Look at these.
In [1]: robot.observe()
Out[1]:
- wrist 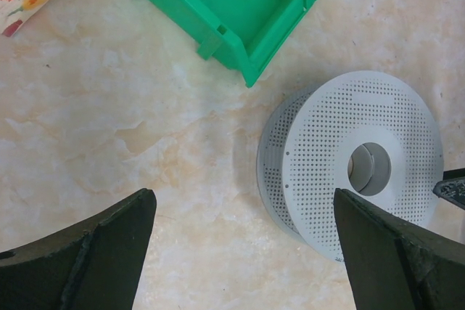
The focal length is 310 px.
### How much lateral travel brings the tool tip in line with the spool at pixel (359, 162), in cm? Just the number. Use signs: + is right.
13.8

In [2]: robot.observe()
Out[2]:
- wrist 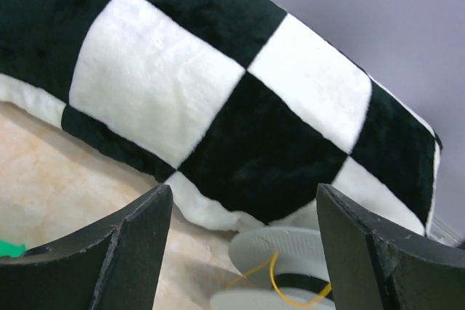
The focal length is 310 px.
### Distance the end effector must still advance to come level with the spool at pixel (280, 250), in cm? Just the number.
4.9

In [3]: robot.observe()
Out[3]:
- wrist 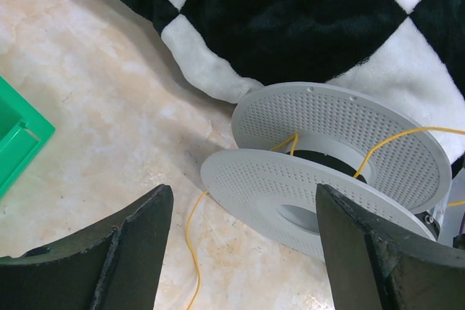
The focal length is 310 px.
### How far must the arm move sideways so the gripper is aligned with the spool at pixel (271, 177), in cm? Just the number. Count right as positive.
2.0

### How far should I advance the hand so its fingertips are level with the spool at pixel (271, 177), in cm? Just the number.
4.9

